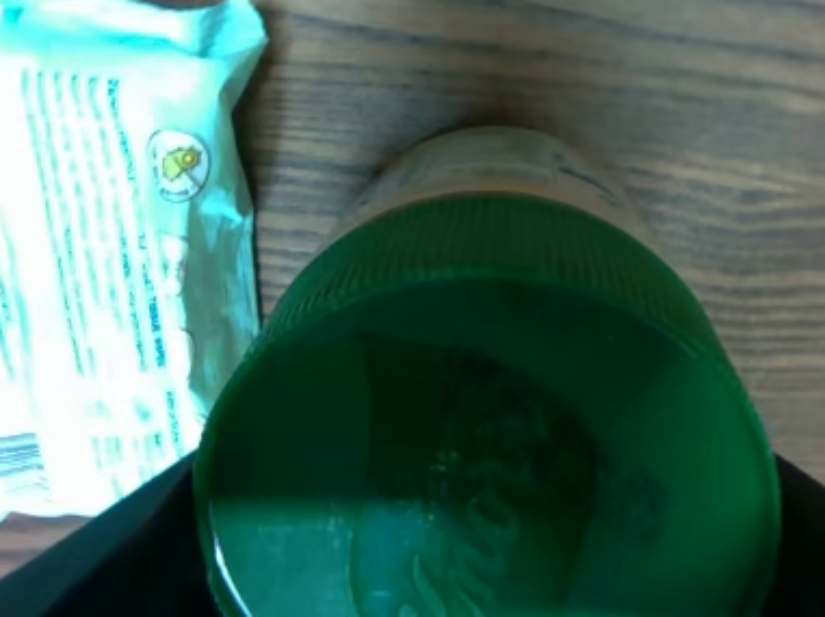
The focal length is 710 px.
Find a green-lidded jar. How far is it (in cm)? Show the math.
Location: (488, 455)
Opposite edges: (239, 372), (732, 372)
Size in pixels = 732 - 239 = 493 px
Real size ≈ 4.6 cm
Depth = focal length · real size / size in pixels = 710 · 4.6 / 493 = 6.6 cm
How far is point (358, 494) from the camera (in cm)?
6.8
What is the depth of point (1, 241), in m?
0.130
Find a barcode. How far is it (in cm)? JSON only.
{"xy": [11, 453], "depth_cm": 14.9}
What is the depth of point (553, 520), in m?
0.069
